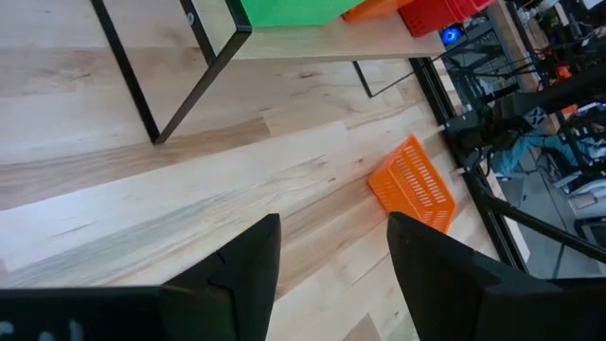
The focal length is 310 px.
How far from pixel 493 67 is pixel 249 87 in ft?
8.684

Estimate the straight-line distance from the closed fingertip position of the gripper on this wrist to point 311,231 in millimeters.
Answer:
286

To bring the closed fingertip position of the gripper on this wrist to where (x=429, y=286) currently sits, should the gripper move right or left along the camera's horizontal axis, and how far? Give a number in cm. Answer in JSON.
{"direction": "right", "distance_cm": 2.1}

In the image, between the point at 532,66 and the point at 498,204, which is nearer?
the point at 498,204

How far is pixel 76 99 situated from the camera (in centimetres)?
27.0

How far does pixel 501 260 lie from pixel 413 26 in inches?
23.46

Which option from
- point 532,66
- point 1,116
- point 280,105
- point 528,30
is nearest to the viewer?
point 1,116

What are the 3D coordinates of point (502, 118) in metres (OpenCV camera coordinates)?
(0.398, -0.111, 0.617)

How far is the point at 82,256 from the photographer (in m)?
0.242

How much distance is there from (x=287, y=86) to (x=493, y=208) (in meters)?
0.557

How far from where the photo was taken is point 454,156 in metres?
0.712

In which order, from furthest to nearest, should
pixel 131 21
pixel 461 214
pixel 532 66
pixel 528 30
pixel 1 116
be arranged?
pixel 528 30 → pixel 532 66 → pixel 461 214 → pixel 131 21 → pixel 1 116

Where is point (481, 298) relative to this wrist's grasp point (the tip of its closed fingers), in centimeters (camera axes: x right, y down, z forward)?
(2.3, 0.4, -5.2)

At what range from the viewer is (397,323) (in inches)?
17.24

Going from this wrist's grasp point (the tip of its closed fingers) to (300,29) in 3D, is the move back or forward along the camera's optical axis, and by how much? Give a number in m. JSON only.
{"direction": "forward", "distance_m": 0.150}

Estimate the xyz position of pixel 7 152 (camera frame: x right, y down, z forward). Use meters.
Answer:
(-0.227, -0.016, 0.231)

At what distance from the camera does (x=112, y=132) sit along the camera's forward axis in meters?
0.281

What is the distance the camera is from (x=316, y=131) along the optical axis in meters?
0.451

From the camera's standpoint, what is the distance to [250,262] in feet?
0.227

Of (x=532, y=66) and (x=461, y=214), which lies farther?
(x=532, y=66)

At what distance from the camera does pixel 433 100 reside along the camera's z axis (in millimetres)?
712

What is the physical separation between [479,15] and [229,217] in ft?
6.985

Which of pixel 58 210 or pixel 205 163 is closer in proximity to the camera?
pixel 58 210

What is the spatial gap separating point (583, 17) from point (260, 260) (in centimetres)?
236.6

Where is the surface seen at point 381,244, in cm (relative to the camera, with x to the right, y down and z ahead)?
(11.4, 10.8, 46.6)

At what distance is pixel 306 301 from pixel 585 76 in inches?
24.00

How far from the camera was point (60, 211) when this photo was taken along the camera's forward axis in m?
0.241
